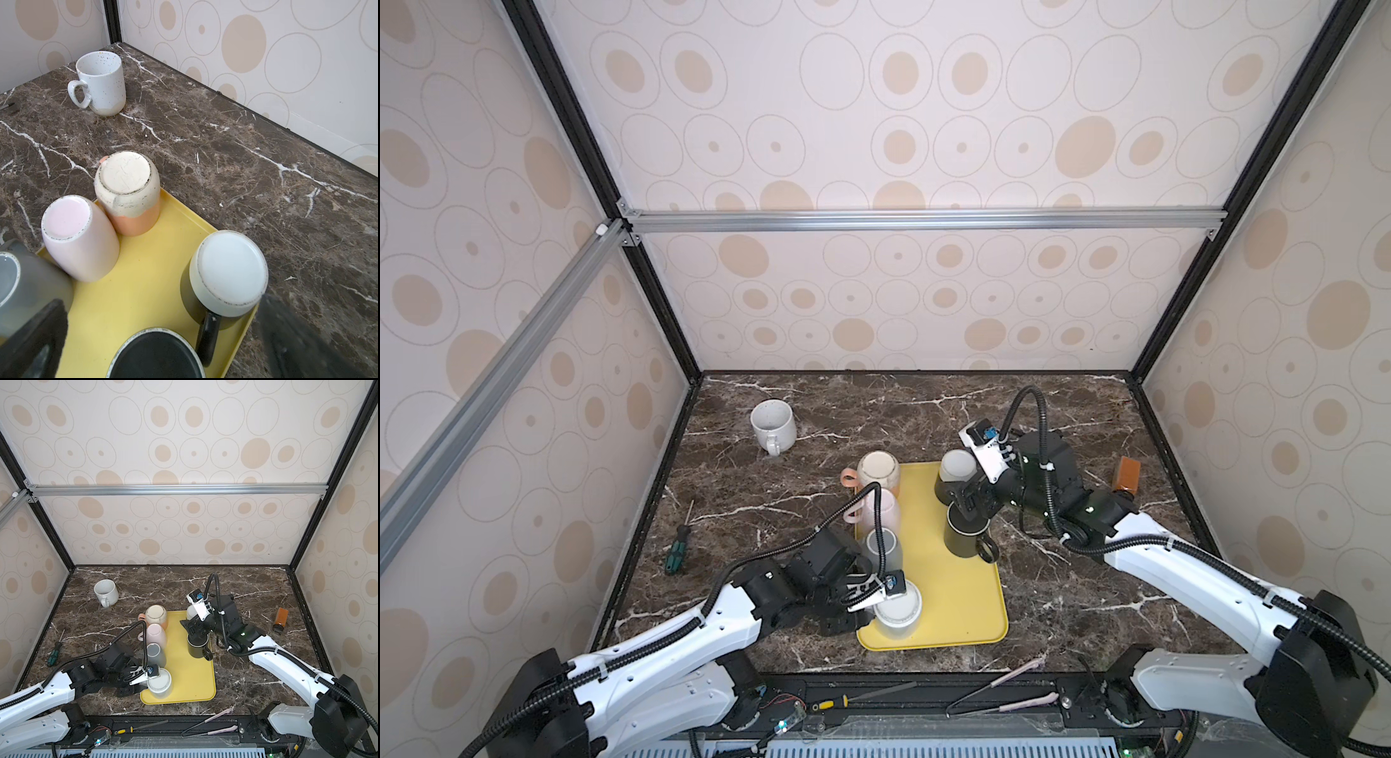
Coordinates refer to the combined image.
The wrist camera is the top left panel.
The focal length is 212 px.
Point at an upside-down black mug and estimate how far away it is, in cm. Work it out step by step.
Pixel: (156, 355)
Endpoints: (117, 352), (195, 352)
Size in the image = 195 - 117 = 78 px
Real size ~ 6.4 cm
Depth = focal length * real size / size in the image = 212 * 6.4 / 78 = 17.4 cm
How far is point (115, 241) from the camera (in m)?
0.290
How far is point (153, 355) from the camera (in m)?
0.172
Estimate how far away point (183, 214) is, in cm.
34.4
